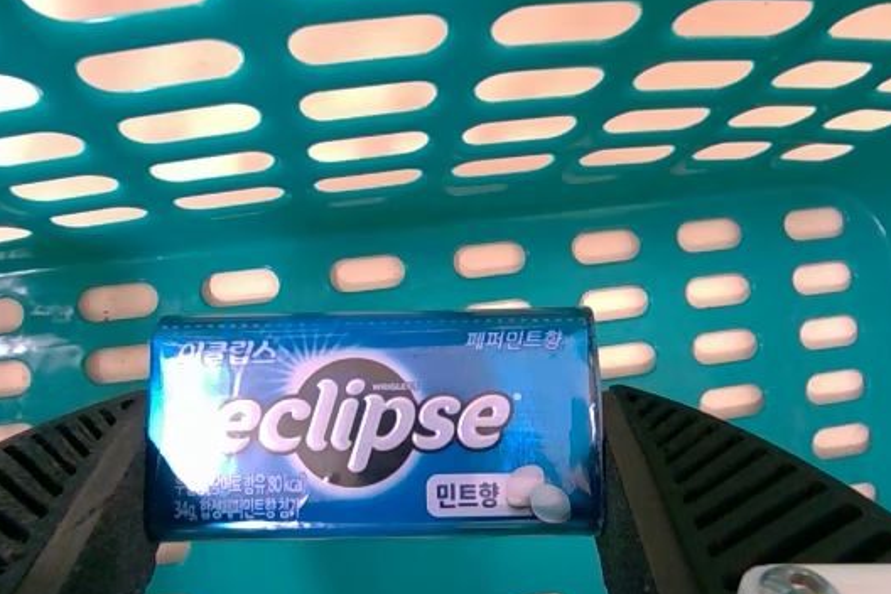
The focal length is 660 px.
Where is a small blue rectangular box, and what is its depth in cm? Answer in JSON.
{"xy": [424, 422], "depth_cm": 10.6}
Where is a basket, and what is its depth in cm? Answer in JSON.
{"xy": [694, 147], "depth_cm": 17.4}
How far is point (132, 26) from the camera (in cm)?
9.6
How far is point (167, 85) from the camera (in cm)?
11.1
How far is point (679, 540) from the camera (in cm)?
8.2
